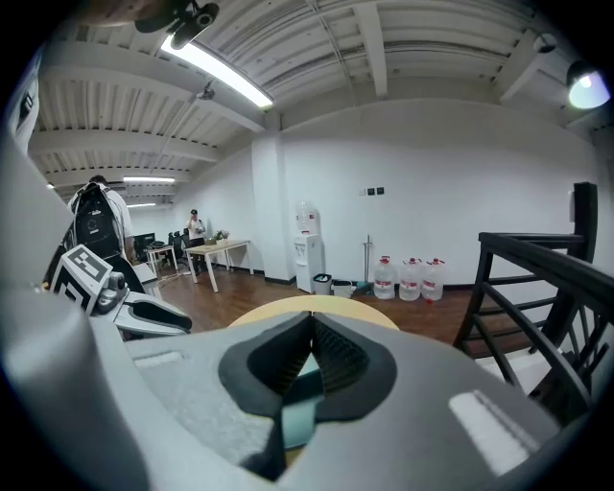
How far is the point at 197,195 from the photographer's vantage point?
3.25 meters

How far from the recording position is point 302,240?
1787 millimetres

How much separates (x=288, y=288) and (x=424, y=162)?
7.817ft

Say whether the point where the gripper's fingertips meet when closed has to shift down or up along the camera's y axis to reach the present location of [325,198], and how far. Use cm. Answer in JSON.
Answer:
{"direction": "up", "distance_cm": 67.2}

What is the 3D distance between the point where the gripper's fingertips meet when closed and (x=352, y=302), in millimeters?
544

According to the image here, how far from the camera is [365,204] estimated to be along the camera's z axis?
5.459ft

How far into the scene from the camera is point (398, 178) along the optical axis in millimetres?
1432

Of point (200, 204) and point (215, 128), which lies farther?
point (200, 204)

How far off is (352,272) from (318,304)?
1423mm

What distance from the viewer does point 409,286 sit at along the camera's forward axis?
144.5 cm

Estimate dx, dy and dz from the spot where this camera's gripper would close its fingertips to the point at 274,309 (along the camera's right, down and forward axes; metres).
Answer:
(-0.148, 0.210, 0.461)

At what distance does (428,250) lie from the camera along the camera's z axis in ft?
4.73

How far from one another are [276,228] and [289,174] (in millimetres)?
820

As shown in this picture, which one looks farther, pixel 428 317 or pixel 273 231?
pixel 273 231

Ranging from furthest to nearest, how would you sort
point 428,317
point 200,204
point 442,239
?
point 200,204 → point 442,239 → point 428,317

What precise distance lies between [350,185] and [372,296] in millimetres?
1394

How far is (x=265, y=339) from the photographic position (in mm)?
69

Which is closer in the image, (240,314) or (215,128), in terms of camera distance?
(240,314)

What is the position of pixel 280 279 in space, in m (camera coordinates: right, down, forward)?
(-0.493, 0.525, 2.217)

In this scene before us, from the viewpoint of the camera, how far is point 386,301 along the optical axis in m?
1.52

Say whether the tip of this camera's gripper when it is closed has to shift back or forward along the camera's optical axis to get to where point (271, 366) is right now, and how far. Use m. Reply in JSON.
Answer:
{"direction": "back", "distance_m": 0.039}

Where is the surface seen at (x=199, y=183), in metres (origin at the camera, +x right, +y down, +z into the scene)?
(-3.004, -1.663, 3.126)

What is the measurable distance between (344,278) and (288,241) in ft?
3.19

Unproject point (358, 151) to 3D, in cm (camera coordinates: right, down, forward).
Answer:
(55.9, -114.2, 154.1)

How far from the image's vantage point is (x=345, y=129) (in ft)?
4.99

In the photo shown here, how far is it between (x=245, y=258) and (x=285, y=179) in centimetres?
177.3

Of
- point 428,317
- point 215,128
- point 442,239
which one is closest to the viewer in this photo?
point 428,317
